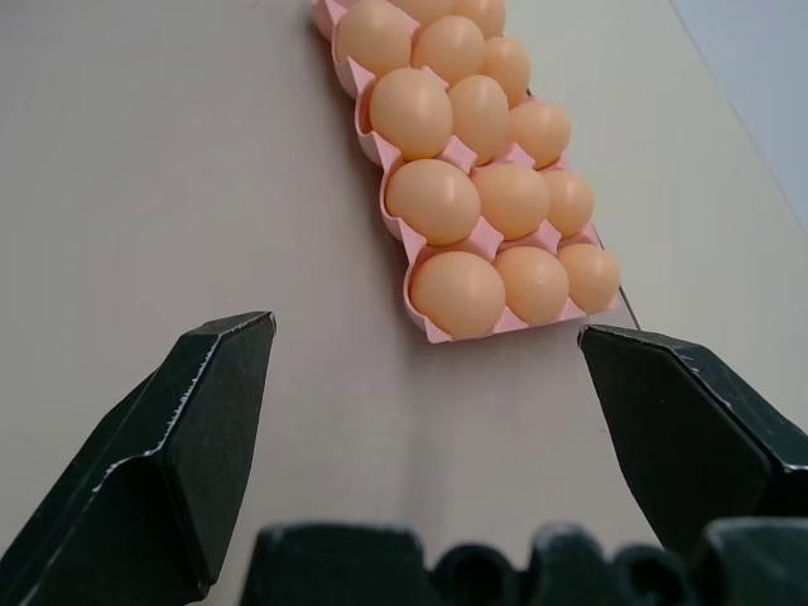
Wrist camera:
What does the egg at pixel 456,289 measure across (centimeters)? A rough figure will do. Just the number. 4
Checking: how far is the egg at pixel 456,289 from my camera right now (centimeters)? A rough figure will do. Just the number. 21
